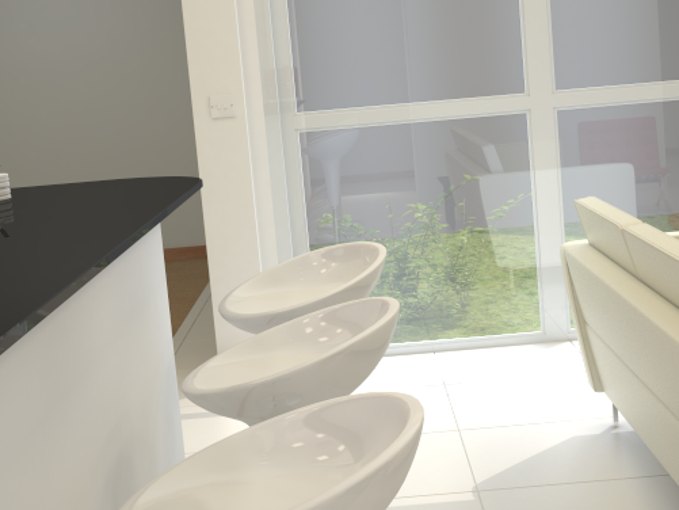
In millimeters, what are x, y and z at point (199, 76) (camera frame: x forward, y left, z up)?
(5811, 677, 866)

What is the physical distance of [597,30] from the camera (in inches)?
233

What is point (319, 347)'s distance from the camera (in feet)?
8.26

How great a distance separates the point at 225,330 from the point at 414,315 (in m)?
0.96

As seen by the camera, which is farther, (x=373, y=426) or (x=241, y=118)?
(x=241, y=118)

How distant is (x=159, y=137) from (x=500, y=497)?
6572 millimetres

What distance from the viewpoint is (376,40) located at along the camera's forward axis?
5.93m

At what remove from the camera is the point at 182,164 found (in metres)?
10.1

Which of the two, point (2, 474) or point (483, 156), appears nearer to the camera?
point (2, 474)

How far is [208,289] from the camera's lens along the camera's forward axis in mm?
8579

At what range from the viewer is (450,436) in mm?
4778

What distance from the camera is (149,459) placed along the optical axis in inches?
108

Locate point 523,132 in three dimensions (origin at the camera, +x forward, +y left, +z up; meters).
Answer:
(6.00, -0.93, 0.62)

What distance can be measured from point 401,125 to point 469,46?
51 cm

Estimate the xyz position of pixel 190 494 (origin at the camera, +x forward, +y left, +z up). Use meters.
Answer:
(1.73, 0.21, -0.34)

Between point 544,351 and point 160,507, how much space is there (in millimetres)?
4465

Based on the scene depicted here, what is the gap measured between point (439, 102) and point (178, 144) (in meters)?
4.48

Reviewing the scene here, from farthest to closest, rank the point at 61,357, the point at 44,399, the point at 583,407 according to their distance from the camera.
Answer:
1. the point at 583,407
2. the point at 61,357
3. the point at 44,399

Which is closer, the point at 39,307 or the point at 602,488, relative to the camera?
the point at 39,307

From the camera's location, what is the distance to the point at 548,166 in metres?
6.01

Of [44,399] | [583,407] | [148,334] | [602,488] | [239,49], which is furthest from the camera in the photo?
[239,49]

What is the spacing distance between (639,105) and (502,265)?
1.05 meters

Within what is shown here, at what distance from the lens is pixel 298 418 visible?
1.84 meters
